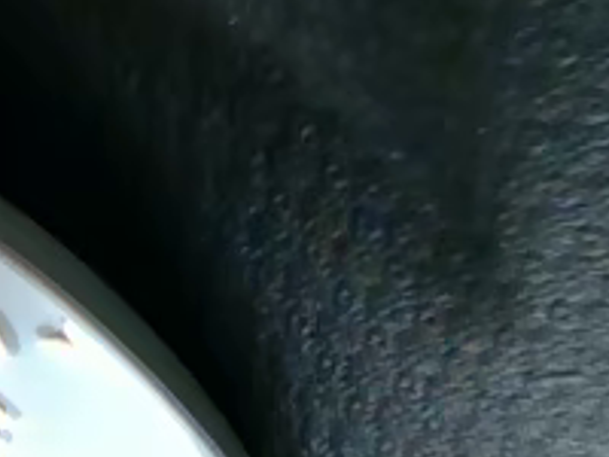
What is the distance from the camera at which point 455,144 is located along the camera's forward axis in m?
0.10

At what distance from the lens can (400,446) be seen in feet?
0.39

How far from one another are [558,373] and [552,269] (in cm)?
1.3

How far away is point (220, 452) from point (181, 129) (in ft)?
0.11

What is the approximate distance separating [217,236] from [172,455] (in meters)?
0.03

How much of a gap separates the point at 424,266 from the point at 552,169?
1.8cm

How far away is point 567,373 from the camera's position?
0.364ft

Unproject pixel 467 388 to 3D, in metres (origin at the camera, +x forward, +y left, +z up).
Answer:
(0.114, -0.019, -0.019)

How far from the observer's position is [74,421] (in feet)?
0.39

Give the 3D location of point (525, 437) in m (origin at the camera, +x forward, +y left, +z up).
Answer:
(0.115, -0.026, -0.025)

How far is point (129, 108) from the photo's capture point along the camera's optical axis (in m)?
0.10

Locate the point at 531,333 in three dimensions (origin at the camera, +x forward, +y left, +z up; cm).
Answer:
(11.0, -2.6, -1.2)

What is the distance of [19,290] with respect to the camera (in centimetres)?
11.2

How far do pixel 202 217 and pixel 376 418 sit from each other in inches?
1.25

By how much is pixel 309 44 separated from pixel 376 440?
0.05m

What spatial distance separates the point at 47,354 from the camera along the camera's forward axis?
0.12m

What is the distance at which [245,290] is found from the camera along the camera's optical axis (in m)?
0.11

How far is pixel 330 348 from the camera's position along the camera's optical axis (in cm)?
11.4
